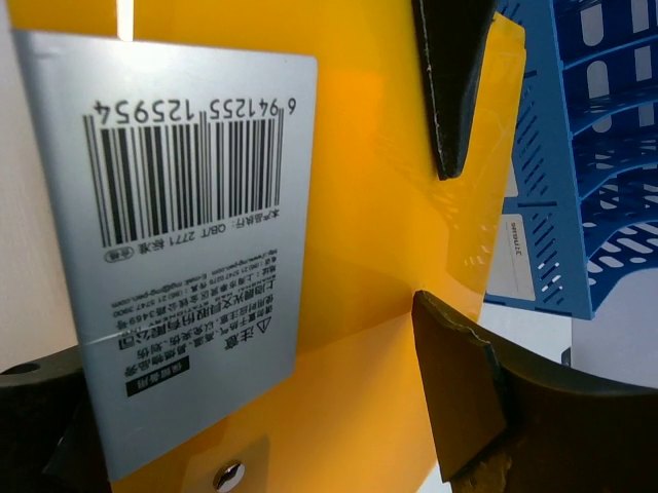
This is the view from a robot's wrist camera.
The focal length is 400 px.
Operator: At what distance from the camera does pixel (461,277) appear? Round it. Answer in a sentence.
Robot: Pixel (461,277) sits about 0.17 m away.
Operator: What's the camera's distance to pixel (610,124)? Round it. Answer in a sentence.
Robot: It's 0.47 m away.
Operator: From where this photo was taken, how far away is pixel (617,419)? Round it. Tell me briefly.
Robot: Depth: 0.05 m.
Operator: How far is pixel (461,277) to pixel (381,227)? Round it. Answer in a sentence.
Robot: They're about 0.06 m apart.
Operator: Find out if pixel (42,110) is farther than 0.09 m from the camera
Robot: nope
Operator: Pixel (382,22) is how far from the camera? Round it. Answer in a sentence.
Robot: Its depth is about 0.09 m.
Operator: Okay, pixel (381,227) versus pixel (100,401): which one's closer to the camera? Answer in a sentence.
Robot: Pixel (100,401) is closer to the camera.
